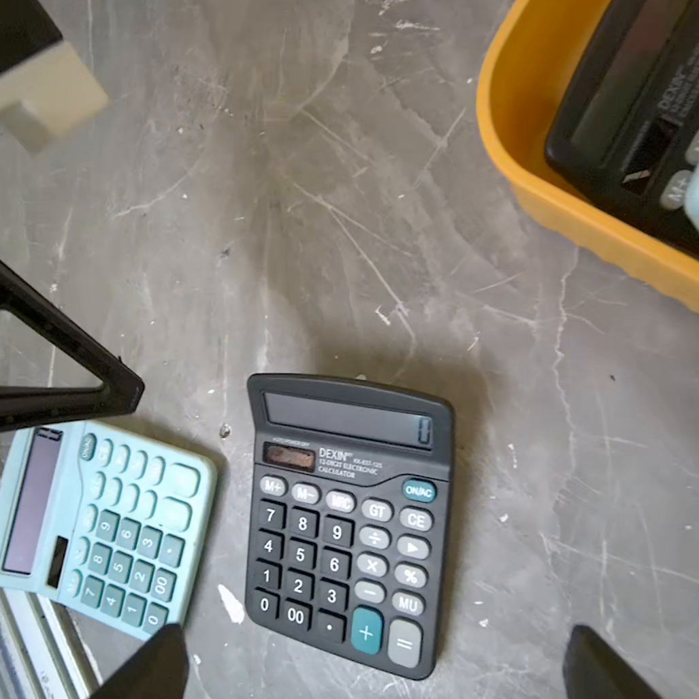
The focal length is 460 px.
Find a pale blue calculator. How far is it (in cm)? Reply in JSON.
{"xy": [106, 497], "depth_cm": 31.6}
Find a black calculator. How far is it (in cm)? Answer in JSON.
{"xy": [351, 440], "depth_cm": 25.0}
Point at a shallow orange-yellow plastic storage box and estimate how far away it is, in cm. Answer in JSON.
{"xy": [538, 49], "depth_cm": 21.9}
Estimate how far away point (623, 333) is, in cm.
23.6
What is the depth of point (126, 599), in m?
0.307
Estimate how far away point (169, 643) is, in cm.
8.9
